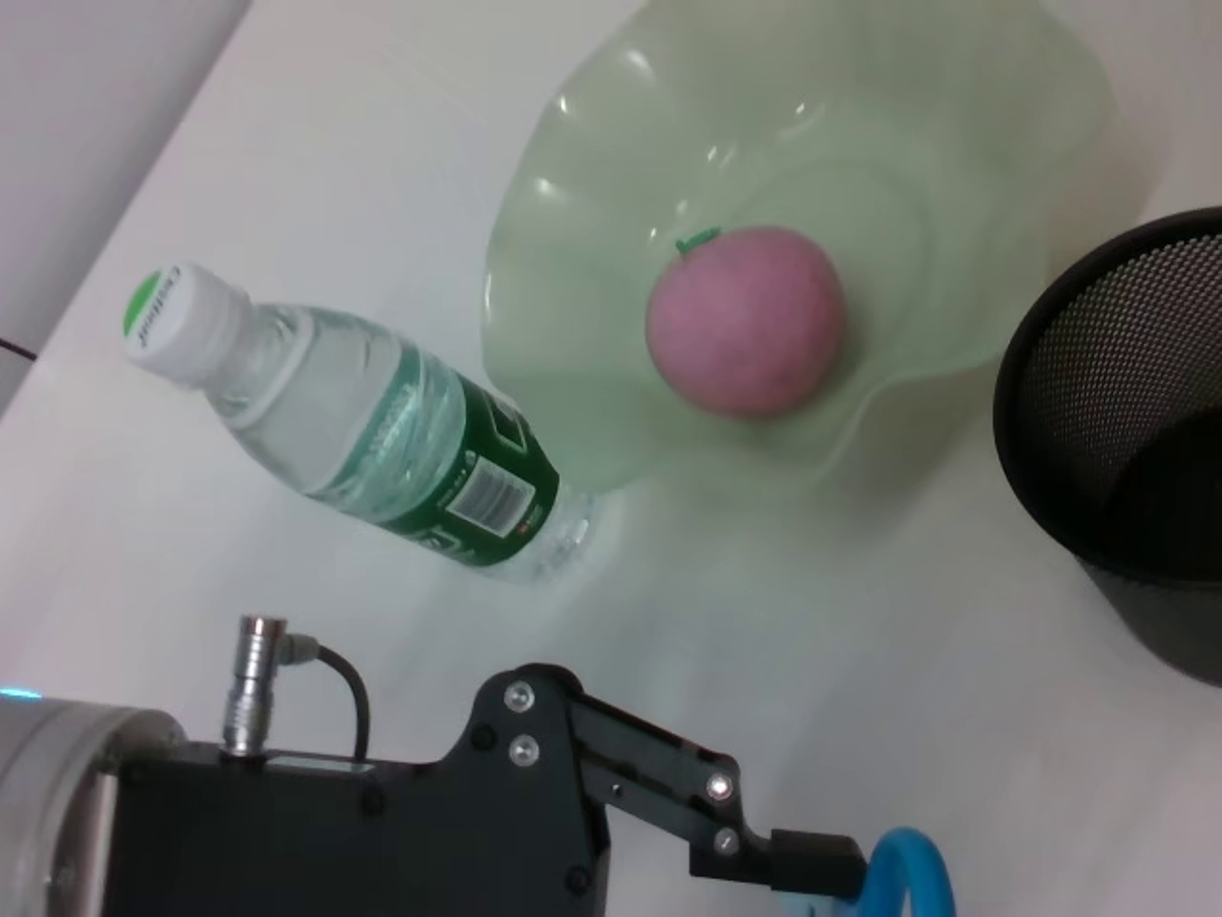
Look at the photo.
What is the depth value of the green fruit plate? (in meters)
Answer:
It's 0.408 meters away.
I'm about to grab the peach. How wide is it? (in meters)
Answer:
0.065 meters, roughly.
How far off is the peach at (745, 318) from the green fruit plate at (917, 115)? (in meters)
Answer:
~0.111 meters
